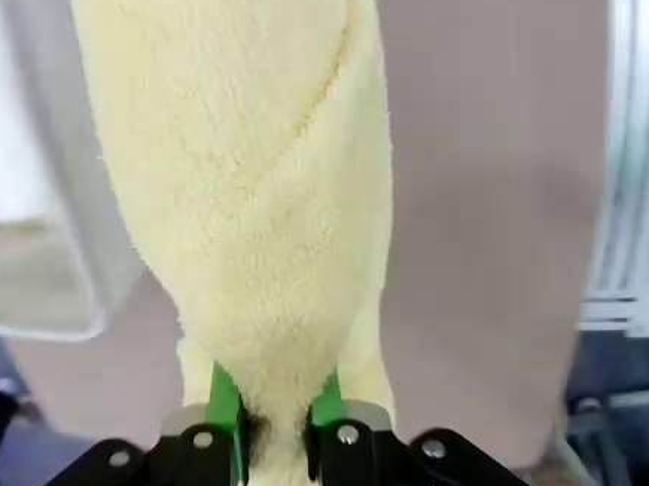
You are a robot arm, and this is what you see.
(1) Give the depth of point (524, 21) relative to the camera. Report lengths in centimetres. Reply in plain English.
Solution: In this image, the depth of point (524, 21) is roughly 31.3 centimetres.
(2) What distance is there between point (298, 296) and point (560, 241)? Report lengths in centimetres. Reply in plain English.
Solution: The straight-line distance between point (298, 296) and point (560, 241) is 33.2 centimetres.
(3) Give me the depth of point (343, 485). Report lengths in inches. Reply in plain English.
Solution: The range from the camera to point (343, 485) is 3.7 inches.
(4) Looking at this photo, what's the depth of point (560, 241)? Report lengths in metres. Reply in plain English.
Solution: Measured from the camera, point (560, 241) is 0.388 metres away.
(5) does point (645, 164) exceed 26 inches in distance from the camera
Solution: No
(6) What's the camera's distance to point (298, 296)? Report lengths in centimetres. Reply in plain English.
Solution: Point (298, 296) has a depth from the camera of 11.4 centimetres.
